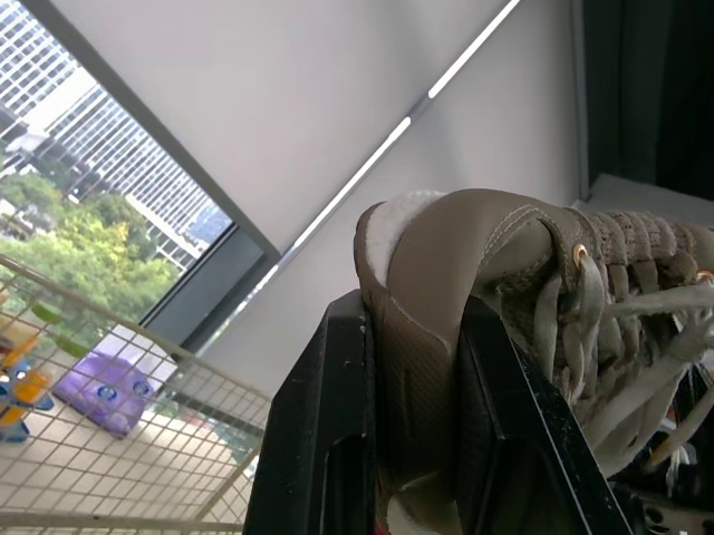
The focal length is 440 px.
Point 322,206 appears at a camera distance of 119.3 cm.
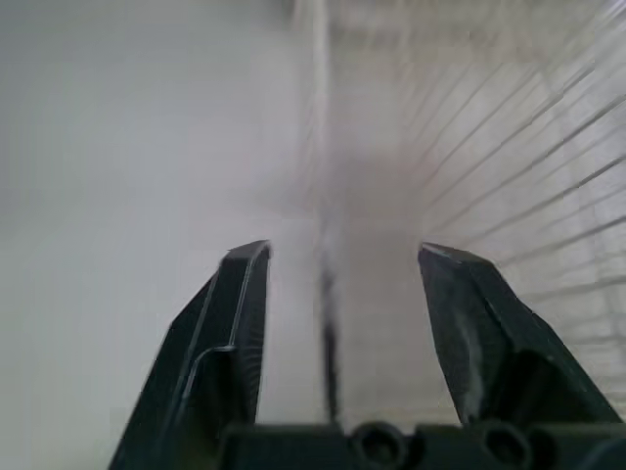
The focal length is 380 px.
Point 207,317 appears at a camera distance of 6.8 cm.
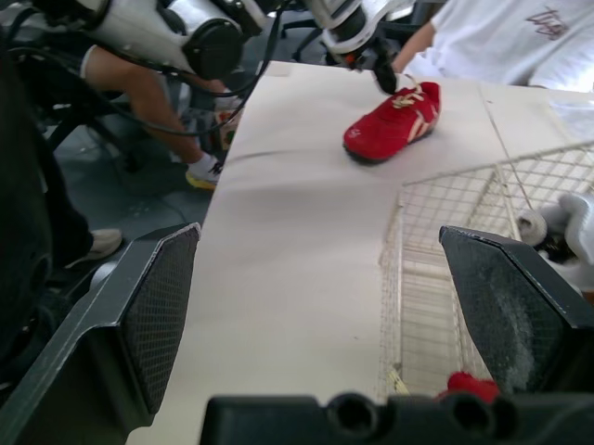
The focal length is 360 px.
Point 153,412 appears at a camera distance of 6.9 cm.
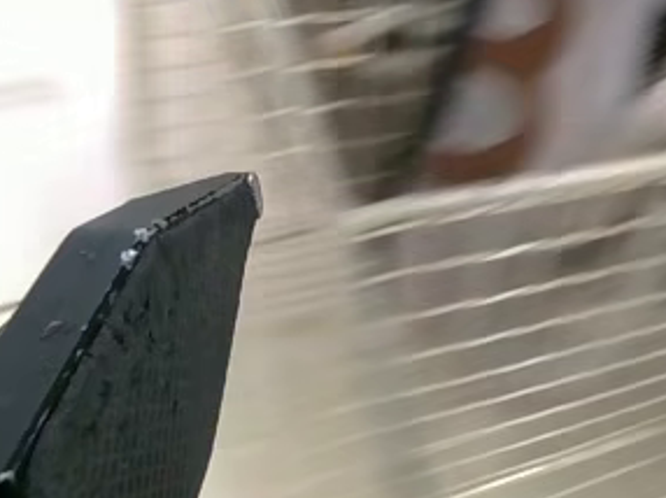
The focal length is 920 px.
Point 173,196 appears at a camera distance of 9.3 cm.
